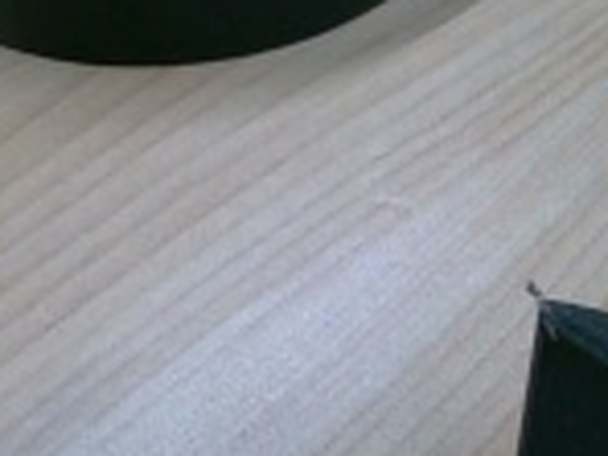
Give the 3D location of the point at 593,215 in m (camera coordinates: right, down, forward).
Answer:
(0.052, -0.002, 0.176)

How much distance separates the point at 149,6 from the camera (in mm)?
187

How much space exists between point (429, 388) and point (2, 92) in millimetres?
110

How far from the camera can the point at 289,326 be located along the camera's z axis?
0.508 ft

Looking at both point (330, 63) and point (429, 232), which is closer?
point (429, 232)

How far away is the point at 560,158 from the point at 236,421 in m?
0.086

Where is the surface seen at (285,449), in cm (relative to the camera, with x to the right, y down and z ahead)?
(-0.3, 3.5, 13.9)

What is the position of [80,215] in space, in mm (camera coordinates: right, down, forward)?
(-43, -2, 168)

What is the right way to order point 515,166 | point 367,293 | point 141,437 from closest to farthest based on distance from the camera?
point 141,437
point 367,293
point 515,166

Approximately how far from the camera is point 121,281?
0.520 feet

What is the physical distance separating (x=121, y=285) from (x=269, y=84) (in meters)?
0.061

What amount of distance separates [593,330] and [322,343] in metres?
0.067

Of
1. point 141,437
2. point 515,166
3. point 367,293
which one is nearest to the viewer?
point 141,437

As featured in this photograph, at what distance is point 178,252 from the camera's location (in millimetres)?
164

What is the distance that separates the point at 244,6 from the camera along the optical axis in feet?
0.634

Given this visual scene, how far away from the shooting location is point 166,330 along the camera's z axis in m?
0.152

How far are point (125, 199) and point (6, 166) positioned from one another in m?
0.026

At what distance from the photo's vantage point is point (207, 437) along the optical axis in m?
0.140

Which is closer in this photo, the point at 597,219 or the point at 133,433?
the point at 133,433

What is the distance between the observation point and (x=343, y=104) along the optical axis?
193mm

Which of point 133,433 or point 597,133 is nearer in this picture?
point 133,433

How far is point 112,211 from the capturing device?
0.170 metres
